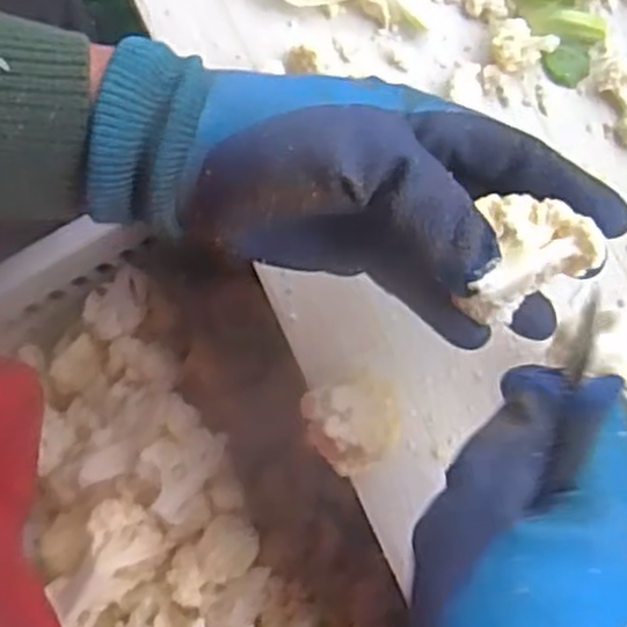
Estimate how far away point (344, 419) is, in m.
0.38
